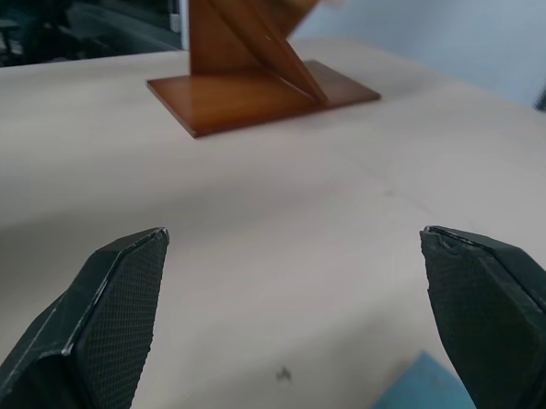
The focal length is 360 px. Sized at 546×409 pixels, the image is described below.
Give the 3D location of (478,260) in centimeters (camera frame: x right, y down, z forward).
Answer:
(4.2, 1.2, 7.6)

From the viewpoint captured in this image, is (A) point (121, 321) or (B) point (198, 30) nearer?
(A) point (121, 321)

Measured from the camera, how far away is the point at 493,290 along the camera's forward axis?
0.231ft

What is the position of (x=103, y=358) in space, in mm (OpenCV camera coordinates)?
(-30, 27, 63)

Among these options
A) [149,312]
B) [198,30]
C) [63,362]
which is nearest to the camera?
[63,362]

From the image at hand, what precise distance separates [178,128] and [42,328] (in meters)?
0.397

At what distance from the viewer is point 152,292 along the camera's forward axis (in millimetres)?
89

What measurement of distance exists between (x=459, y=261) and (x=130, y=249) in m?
0.074

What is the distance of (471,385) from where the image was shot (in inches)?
3.05

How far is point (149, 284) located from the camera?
0.287 ft

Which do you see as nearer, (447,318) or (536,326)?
(536,326)

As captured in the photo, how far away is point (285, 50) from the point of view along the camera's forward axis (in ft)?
1.534

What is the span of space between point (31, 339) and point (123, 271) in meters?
0.019

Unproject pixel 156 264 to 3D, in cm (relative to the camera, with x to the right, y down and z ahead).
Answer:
(-3.1, 1.6, 9.4)

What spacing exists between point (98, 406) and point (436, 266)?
0.268 feet

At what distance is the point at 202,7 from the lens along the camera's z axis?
1.675 ft

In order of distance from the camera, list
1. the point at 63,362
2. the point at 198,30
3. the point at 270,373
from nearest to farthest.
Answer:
the point at 63,362, the point at 270,373, the point at 198,30

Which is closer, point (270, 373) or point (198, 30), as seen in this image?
point (270, 373)

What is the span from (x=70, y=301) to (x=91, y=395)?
17 mm

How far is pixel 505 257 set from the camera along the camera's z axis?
0.075 m

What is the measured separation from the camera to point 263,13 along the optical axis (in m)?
0.413

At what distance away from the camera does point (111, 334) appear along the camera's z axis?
0.066 metres

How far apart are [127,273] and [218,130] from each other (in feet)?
1.228
